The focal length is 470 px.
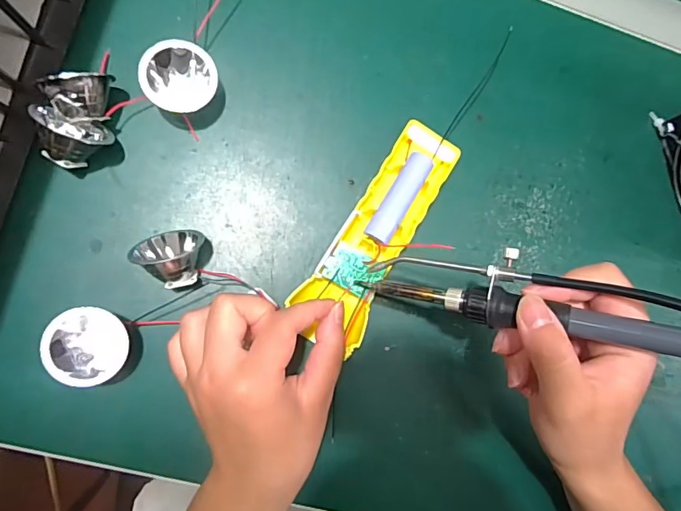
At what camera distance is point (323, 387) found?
0.897 feet

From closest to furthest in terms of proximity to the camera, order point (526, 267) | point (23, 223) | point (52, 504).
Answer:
point (23, 223)
point (526, 267)
point (52, 504)

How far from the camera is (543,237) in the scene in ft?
1.128

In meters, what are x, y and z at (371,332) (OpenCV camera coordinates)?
(0.022, 0.054, 0.329)

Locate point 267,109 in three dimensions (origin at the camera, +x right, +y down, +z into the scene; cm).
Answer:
(-5.0, -10.2, 33.2)

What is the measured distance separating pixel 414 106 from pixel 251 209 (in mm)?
138

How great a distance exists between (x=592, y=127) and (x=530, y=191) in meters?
0.074

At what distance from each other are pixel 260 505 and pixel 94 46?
0.305 metres

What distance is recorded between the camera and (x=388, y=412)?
1.064 feet

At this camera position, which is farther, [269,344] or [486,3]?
[486,3]

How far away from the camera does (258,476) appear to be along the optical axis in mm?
257

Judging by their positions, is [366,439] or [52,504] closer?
[366,439]

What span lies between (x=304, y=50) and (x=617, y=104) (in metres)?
0.243

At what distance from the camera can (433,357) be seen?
1.082 feet

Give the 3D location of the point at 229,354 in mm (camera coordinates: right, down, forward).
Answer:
(-58, 52, 252)

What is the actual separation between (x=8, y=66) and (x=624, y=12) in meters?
0.448

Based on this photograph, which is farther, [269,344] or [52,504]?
[52,504]

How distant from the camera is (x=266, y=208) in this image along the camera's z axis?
326mm

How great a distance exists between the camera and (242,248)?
0.323 meters

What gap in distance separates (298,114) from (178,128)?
0.266 feet

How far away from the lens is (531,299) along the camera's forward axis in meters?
0.225

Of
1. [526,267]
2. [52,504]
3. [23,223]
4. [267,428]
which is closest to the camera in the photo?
[267,428]

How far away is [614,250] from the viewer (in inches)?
13.72
